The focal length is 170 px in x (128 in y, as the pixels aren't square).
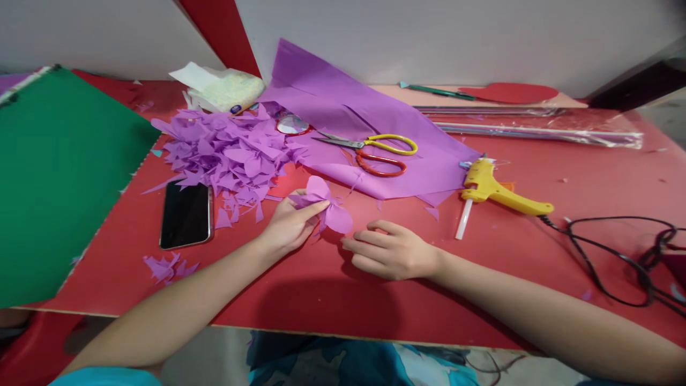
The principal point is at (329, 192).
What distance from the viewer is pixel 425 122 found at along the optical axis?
321mm

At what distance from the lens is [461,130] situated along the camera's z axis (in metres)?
0.33

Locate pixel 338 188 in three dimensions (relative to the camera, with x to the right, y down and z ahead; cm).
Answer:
(1.6, -0.9, 29.1)

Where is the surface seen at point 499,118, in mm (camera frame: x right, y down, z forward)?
(321, -186, 320)

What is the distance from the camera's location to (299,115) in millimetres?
336

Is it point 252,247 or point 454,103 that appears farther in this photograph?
point 454,103

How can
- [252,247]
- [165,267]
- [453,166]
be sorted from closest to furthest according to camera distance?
[252,247], [165,267], [453,166]

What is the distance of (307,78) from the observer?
0.37 m

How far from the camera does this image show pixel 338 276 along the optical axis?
0.748 ft

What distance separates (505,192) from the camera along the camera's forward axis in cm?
25.4

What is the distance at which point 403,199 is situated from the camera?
27.6cm

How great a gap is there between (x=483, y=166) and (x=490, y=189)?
0.06 meters

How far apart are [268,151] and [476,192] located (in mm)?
342

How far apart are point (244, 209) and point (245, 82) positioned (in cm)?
36.5

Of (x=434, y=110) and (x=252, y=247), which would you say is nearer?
(x=252, y=247)

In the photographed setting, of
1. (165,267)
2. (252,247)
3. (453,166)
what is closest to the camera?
(252,247)

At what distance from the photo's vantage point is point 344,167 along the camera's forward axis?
11.43 inches

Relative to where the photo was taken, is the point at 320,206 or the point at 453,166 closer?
the point at 320,206

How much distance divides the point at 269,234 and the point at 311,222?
62mm

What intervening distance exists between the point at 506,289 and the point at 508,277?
15 millimetres

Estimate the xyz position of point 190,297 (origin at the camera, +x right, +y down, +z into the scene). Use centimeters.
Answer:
(-14.8, 14.8, 18.2)

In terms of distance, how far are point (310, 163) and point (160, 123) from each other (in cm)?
30.0

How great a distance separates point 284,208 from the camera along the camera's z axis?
0.735ft
